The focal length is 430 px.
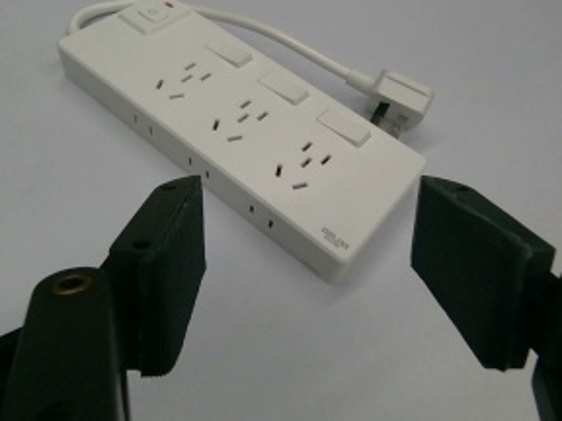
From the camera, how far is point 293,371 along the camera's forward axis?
0.620 ft

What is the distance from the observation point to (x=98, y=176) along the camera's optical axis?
0.231 metres

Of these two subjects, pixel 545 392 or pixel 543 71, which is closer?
pixel 545 392

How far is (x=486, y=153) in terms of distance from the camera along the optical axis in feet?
0.890

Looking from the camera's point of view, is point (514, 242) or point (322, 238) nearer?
point (514, 242)

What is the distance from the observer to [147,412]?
0.174 m

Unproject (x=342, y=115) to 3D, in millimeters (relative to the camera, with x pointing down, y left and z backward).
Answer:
(-54, -35, -242)

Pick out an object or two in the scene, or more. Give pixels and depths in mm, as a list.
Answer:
- plug (399, 92): 248 mm

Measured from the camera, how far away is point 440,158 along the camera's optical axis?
0.867ft

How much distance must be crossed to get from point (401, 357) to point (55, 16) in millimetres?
316

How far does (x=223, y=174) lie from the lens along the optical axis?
214 mm

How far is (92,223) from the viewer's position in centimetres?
21.5

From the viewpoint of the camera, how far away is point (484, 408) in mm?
190

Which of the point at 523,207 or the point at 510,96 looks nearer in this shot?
the point at 523,207

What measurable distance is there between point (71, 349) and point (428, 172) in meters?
0.235

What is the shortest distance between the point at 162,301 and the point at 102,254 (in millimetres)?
148

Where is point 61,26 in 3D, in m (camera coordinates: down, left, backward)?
(-0.129, 0.154, -0.293)
